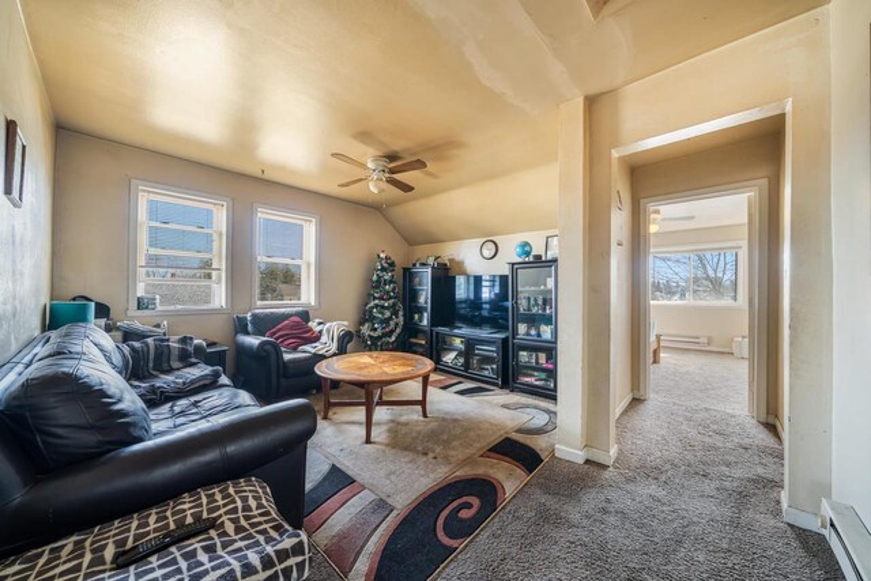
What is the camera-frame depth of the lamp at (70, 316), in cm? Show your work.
Edge pixels: (47, 315), (94, 315)
Real span across the view ≈ 36.7 cm
Span in pixels = 94 - 47 = 47 px
Focal length ≈ 320 px
Distance from the camera = focal length · real span / span in pixels = 320 · 36.7 / 47 = 249.9 cm
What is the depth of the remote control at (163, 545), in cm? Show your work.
Edge pixels: (112, 563), (216, 518)
Real span across the view ≈ 31.1 cm
Span in pixels = √((216 - 112)² + (563 - 518)²) = 113 px
Distance from the camera = focal length · real span / span in pixels = 320 · 31.1 / 113 = 88.1 cm
